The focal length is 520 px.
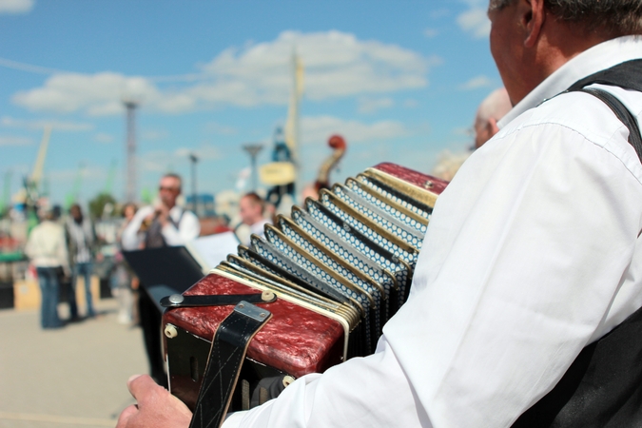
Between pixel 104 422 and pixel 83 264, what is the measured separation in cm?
462

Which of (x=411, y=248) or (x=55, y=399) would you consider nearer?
(x=411, y=248)

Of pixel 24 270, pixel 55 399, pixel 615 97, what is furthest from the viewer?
pixel 24 270

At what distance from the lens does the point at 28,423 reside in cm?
408

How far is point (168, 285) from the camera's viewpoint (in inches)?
73.9

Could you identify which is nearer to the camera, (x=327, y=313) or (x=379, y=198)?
(x=327, y=313)

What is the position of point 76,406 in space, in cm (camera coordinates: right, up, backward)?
(-207, -163, -439)

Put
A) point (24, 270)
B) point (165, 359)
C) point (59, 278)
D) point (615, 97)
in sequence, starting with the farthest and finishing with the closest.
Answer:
point (24, 270), point (59, 278), point (165, 359), point (615, 97)

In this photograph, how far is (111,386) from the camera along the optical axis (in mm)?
4855

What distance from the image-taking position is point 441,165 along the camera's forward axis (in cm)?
367

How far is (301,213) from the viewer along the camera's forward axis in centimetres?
138

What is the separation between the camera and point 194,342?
3.58 feet

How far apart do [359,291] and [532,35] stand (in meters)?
0.63

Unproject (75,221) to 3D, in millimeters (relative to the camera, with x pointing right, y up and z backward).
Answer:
(-3788, -110, -7984)

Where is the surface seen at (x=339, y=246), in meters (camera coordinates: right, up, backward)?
(0.04, -0.08, -1.27)

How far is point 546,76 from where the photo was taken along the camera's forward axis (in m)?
1.01

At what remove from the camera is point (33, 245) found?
7.35 m

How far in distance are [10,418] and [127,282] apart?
351 cm

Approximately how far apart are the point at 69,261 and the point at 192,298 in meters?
7.66

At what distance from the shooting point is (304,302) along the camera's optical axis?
1123 millimetres

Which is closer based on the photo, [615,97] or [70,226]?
[615,97]

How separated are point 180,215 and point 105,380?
1758 millimetres

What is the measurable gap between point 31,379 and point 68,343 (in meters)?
1.43
